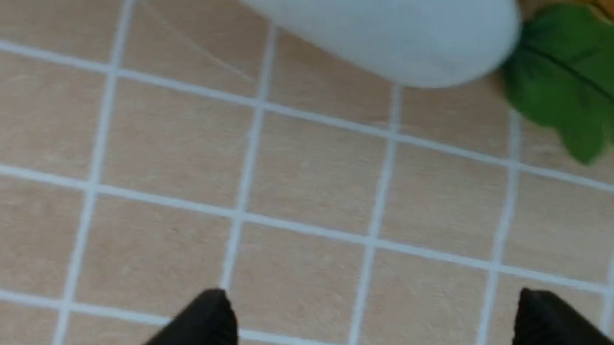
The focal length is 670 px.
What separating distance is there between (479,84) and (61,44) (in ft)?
0.512

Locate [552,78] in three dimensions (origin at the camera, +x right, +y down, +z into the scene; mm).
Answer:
(102, -39, 271)

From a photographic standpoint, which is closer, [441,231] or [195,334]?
[195,334]

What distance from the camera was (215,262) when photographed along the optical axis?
242 millimetres

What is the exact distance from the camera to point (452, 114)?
0.262 meters

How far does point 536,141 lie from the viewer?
27.1cm

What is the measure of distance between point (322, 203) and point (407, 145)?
0.041 m

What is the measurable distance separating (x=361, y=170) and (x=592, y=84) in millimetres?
108

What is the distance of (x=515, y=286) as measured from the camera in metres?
0.264

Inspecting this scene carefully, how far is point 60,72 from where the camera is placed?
23.8 centimetres

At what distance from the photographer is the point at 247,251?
0.244 meters

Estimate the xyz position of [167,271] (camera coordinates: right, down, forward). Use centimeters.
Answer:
(-4.8, 3.5, 23.9)

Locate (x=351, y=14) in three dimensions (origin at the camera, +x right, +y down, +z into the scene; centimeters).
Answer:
(1.5, -5.2, 21.8)

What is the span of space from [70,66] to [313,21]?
8.6cm

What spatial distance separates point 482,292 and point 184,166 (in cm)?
12.4

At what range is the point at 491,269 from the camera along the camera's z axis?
0.261m

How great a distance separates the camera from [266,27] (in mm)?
251

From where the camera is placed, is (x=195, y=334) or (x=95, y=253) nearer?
(x=195, y=334)

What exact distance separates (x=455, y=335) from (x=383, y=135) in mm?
82

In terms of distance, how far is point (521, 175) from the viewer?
26.7 cm

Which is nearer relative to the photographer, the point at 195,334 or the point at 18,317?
the point at 195,334
